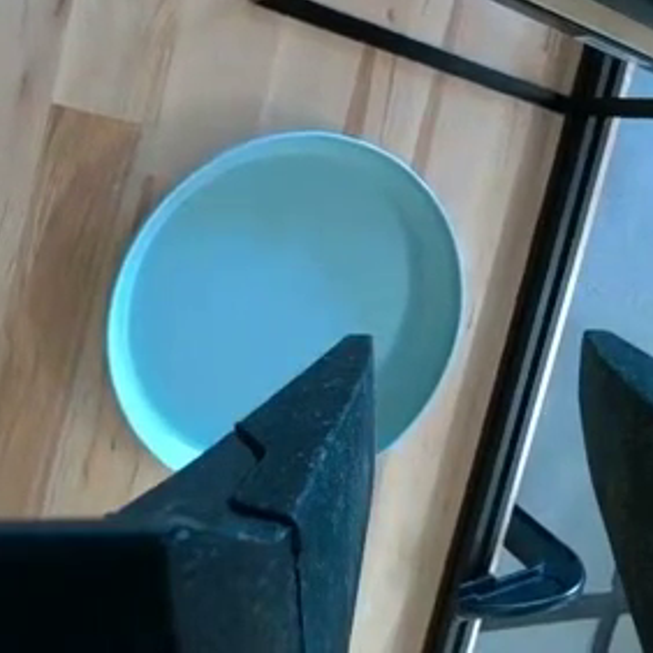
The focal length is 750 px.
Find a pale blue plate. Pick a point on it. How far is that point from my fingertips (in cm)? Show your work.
Where the fingertips would meet: pixel (484, 365), depth ≈ 10.9 cm
Pale blue plate: pixel (292, 255), depth ≈ 38.4 cm
Forward = object depth − fingertip depth = 38.4 − 10.9 = 27.5 cm
Right of the fingertips ≈ -7.1 cm
Down from the fingertips ≈ -0.9 cm
Total distance = √(forward² + right² + down²) = √(27.5² + (-7.1)² + (-0.9)²) = 28.4 cm
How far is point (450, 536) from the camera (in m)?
0.478
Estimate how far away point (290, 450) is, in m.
0.069
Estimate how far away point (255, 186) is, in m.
0.365
